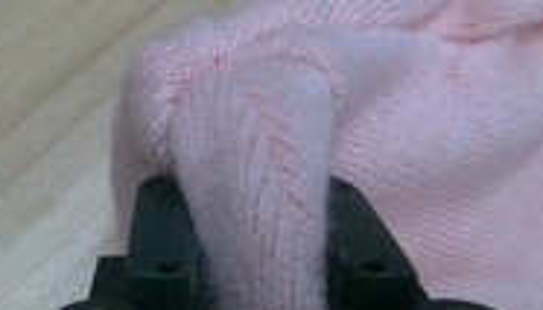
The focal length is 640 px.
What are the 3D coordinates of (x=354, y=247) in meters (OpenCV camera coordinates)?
(0.011, 0.012, 0.086)

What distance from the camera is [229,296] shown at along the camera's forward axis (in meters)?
0.08

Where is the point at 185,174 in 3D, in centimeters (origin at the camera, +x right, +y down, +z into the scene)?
(-1.4, 0.3, 9.8)

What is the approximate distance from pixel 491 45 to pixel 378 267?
0.11 metres

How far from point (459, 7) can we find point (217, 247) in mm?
113

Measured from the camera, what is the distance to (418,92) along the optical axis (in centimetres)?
15.4

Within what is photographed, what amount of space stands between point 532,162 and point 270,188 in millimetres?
106

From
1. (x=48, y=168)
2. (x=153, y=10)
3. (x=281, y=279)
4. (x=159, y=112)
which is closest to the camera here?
(x=281, y=279)

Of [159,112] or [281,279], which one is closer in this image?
[281,279]

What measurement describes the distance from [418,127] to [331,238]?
6.5 cm

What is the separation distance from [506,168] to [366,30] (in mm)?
50

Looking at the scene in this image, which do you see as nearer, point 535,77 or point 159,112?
point 159,112

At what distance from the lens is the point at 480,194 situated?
0.534 feet

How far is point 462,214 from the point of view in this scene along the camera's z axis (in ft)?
0.53

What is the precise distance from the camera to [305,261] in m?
0.09

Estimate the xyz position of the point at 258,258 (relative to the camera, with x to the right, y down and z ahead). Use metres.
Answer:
(-0.002, 0.014, 0.084)

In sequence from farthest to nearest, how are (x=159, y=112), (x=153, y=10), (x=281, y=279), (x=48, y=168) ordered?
(x=153, y=10) → (x=48, y=168) → (x=159, y=112) → (x=281, y=279)

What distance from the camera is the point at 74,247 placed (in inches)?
5.71

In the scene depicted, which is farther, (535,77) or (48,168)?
(535,77)

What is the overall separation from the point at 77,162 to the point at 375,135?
7.1 centimetres

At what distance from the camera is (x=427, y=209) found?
0.15 meters

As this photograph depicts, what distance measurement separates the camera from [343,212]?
95 millimetres

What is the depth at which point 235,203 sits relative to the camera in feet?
0.29
